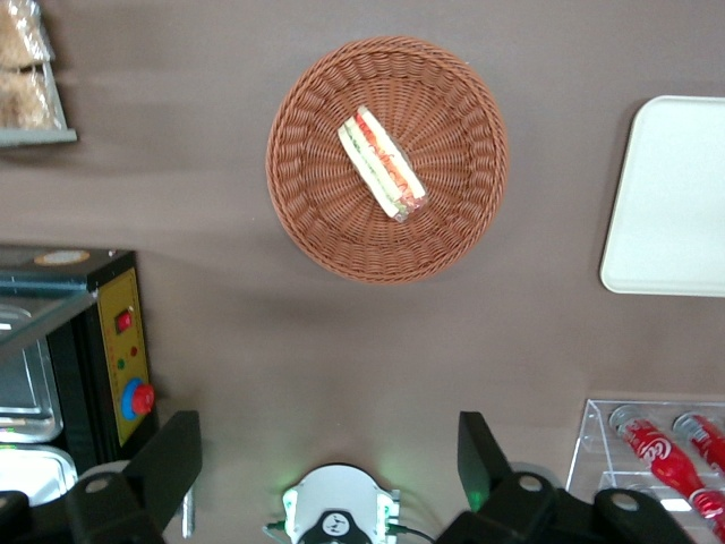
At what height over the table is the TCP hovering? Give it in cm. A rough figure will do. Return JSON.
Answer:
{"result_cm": 47}
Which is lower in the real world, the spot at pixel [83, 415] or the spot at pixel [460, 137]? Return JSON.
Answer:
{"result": "spot at pixel [460, 137]"}
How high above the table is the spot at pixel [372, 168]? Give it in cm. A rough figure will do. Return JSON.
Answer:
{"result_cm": 9}
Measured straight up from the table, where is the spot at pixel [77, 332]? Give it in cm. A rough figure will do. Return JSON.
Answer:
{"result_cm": 14}
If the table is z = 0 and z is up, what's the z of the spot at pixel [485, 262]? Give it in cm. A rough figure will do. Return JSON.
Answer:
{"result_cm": 0}
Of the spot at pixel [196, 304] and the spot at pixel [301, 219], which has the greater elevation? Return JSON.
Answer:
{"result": "spot at pixel [301, 219]"}
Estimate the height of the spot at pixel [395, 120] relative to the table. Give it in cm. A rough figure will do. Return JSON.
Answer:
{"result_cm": 2}
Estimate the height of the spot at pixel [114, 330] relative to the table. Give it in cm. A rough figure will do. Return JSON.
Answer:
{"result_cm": 9}
